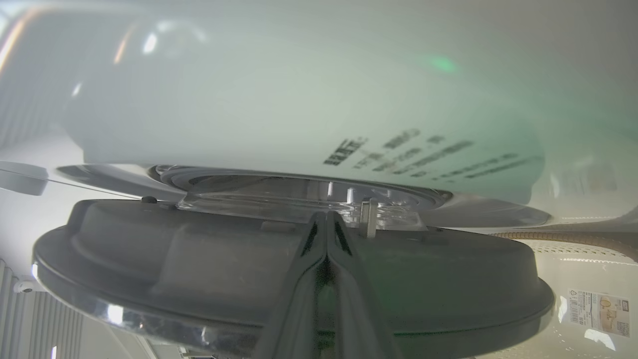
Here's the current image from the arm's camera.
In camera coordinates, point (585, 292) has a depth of 380mm.
